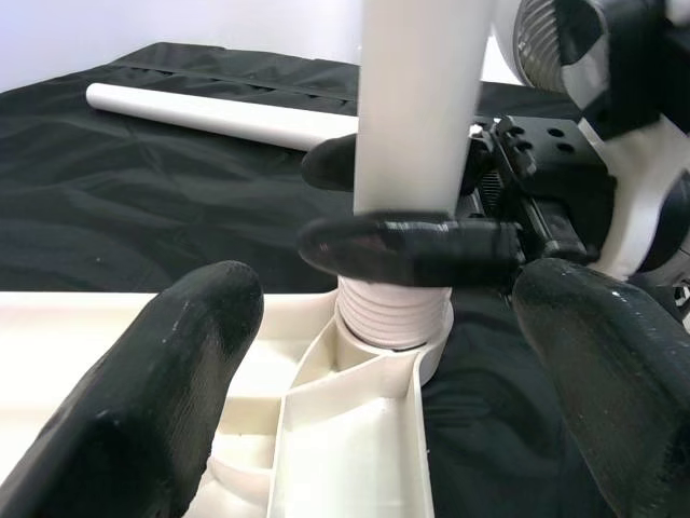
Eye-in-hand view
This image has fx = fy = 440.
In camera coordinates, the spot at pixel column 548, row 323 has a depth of 0.087 m.
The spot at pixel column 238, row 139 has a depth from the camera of 0.382 m.
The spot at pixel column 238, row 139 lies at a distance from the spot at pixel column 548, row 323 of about 0.343 m.
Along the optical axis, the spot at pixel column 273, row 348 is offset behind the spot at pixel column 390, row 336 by 0.031 m.
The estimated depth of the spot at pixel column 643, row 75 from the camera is 0.119 m.
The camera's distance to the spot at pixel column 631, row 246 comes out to 0.144 m.
